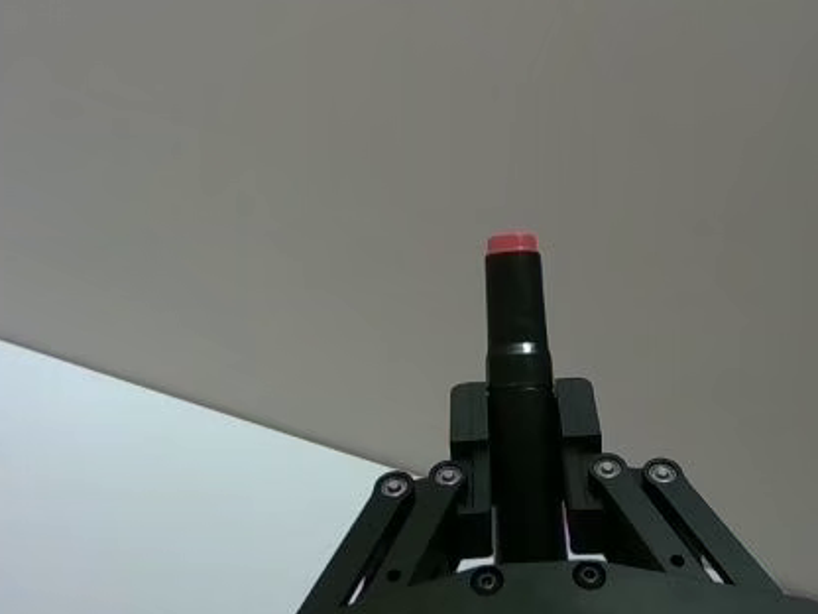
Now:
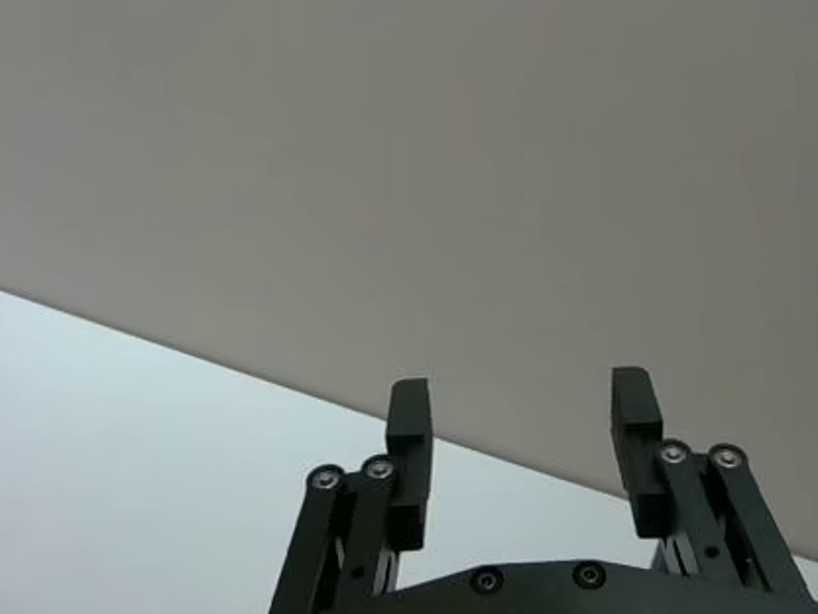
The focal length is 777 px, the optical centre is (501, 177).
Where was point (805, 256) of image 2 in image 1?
[788, 299]
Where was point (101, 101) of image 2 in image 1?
[94, 153]
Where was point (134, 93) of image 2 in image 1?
[127, 146]
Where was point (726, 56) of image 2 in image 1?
[707, 107]
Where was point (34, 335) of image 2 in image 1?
[30, 386]
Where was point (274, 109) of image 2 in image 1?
[265, 160]
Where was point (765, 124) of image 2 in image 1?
[747, 173]
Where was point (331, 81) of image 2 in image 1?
[321, 133]
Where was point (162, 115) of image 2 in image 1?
[155, 166]
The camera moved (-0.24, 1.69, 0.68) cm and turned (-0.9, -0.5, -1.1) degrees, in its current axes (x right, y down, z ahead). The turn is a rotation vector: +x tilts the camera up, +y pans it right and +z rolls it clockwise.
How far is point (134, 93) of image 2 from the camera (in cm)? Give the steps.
Same point in image 1: (127, 146)
Lens distortion: small
Without the rotation = (127, 146) rotated by (0.9, 0.5, 1.1) degrees = (136, 127)
Disparity in y = 127 - 93 = 34 px
Pixels from centre = 127 - 177 = -50 px
Depth = (focal length * move down - pixels from centre * move ahead) / disparity = (777 * 1.69 - (-50) * 0.68) / 34 = (1313.13 - (-34)) / 34 = 1347.13 / 34 = 39.6 cm
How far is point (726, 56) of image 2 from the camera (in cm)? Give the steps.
Same point in image 1: (707, 107)
Lens distortion: small
Without the rotation = (707, 107) rotated by (0.9, 0.5, 1.1) degrees = (716, 99)
Disparity in y = 99 - 56 = 43 px
Pixels from centre = 99 - 177 = -78 px
Depth = (focal length * move down - pixels from centre * move ahead) / disparity = (777 * 1.69 - (-78) * 0.68) / 43 = (1313.13 - (-53.04)) / 43 = 1366.17 / 43 = 31.8 cm
